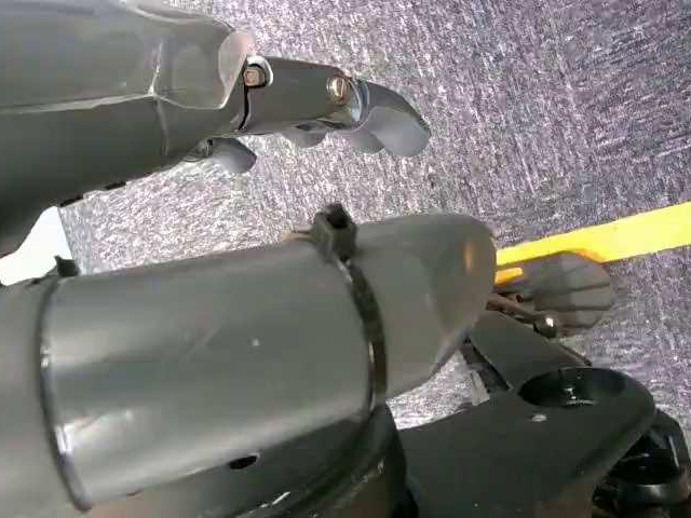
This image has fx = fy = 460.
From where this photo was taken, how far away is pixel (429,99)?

Pixel (429,99) appears at a camera distance of 0.609 m.

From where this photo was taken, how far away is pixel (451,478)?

Pixel (451,478) appears at a camera distance of 0.171 m.

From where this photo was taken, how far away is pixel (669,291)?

Pixel (669,291) appears at a camera distance of 0.524 m.

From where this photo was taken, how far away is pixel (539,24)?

Pixel (539,24) appears at a camera distance of 0.538 m.

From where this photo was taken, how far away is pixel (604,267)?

Pixel (604,267) appears at a camera distance of 0.548 m.

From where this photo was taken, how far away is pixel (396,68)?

Pixel (396,68) appears at a camera distance of 0.621 m.

